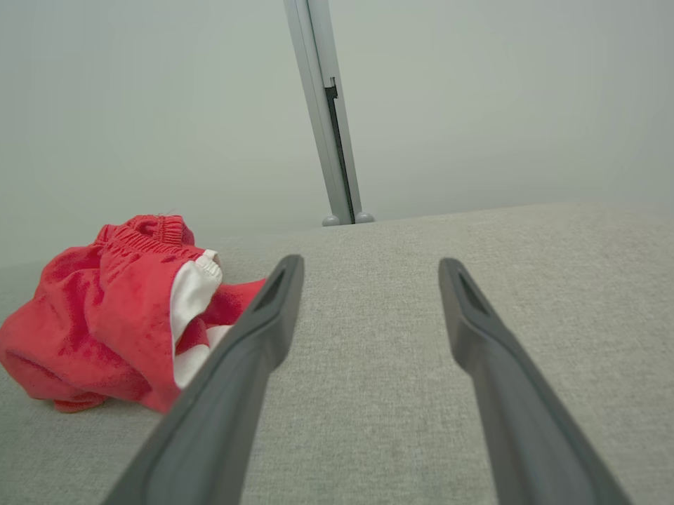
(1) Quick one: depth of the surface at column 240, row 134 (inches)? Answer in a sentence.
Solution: Relative to the camera, the surface at column 240, row 134 sits at a depth of 25.8 in.
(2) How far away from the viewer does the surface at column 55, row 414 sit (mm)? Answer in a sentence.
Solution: The depth of the surface at column 55, row 414 is 235 mm.
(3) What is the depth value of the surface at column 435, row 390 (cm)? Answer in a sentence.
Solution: The camera is separated from the surface at column 435, row 390 by 19.2 cm.
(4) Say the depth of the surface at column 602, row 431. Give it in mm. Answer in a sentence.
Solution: The range from the camera to the surface at column 602, row 431 is 152 mm.
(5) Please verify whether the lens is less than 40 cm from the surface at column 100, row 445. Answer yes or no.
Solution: yes
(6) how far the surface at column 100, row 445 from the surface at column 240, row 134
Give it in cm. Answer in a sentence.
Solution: Measured point to point, the surface at column 100, row 445 and the surface at column 240, row 134 are 55.7 cm apart.
